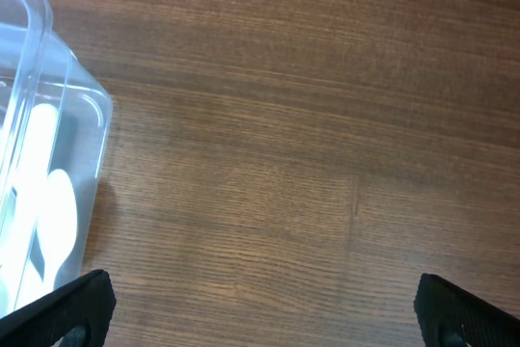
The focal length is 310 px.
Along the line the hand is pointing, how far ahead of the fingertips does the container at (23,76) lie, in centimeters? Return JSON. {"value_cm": 6.3}
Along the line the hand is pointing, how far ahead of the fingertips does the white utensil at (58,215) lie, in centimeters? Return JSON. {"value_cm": 9.6}
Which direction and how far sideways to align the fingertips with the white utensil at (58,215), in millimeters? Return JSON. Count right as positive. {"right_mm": -132}
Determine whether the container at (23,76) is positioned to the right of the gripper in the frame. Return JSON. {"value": false}
